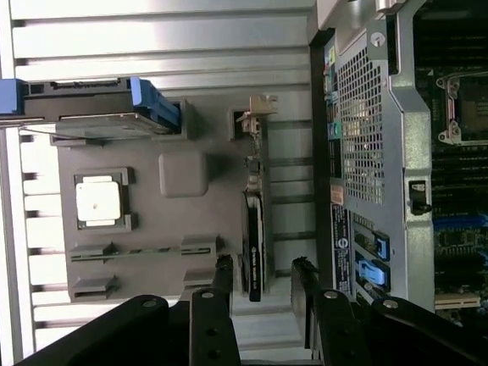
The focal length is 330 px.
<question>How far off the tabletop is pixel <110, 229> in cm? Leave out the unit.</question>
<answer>1.6</answer>
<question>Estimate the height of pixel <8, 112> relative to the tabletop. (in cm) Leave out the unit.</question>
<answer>16.0</answer>
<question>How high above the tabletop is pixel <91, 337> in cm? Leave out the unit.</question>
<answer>26.8</answer>
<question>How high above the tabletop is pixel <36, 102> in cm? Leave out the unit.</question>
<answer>15.4</answer>
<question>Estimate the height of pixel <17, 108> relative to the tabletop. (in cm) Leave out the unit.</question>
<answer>15.9</answer>
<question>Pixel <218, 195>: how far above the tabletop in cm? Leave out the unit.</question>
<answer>0.0</answer>
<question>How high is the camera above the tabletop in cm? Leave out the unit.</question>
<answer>34.7</answer>
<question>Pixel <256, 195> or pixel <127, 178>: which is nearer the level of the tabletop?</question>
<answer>pixel <127, 178></answer>
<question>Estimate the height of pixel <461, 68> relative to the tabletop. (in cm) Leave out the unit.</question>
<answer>0.0</answer>
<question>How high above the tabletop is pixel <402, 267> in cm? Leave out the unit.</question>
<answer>15.2</answer>
